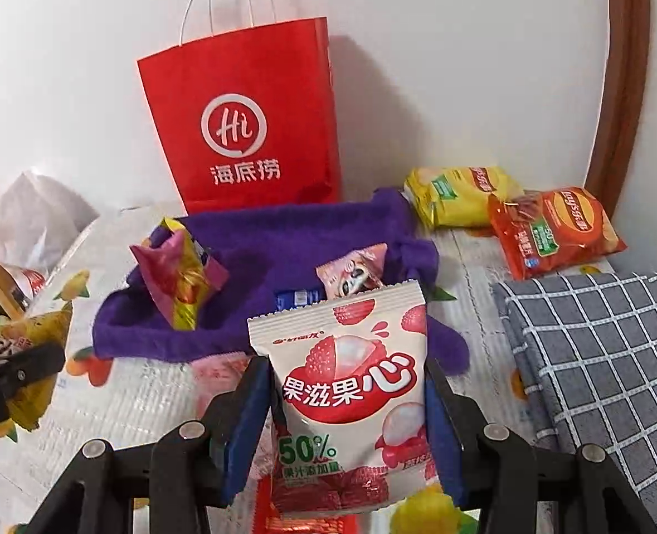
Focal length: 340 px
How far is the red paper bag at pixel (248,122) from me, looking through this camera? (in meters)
0.375 m
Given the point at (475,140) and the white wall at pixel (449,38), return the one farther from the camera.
the point at (475,140)
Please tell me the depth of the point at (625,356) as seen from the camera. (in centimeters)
22.9 cm
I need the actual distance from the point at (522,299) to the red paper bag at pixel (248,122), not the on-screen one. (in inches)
14.1 in
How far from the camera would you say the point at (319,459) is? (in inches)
3.8 in
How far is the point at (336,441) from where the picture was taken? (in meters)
0.097 m
